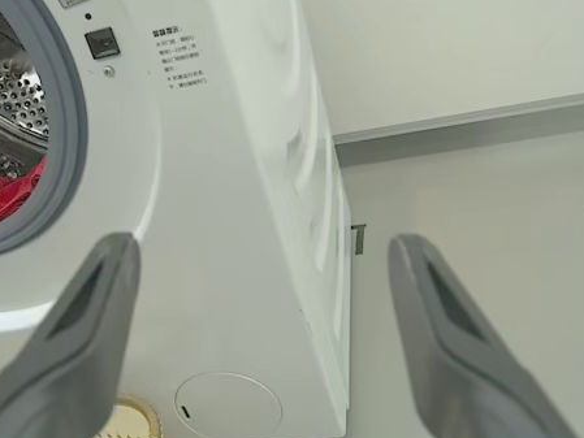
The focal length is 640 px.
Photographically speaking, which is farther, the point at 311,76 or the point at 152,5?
the point at 311,76

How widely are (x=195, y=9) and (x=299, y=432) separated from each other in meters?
0.401

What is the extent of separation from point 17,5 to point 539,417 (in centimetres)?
43.7

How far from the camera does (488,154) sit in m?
1.034

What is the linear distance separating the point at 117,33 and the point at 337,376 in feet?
1.216

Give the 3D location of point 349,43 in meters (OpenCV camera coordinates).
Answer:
(0.083, -0.265, 0.968)

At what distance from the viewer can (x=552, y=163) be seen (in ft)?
3.193

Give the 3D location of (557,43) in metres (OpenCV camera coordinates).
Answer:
(0.379, -0.254, 0.948)

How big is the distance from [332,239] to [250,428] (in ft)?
0.730

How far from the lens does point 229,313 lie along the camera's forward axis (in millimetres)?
540

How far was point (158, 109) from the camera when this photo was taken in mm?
443

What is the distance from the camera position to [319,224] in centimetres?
64.7

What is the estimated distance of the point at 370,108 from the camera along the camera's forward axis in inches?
40.39

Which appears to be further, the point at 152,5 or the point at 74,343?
the point at 152,5

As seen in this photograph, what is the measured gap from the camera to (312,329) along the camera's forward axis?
552mm

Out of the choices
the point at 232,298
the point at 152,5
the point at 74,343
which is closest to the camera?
the point at 74,343

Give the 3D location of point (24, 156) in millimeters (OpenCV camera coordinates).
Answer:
(-296, -69, 683)

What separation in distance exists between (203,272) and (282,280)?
0.210 ft

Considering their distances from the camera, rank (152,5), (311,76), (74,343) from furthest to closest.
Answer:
1. (311,76)
2. (152,5)
3. (74,343)

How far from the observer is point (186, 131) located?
0.450 metres

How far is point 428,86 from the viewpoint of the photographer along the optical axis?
39.33 inches

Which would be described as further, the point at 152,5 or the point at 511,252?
the point at 511,252

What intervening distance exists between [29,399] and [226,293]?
45.8 cm
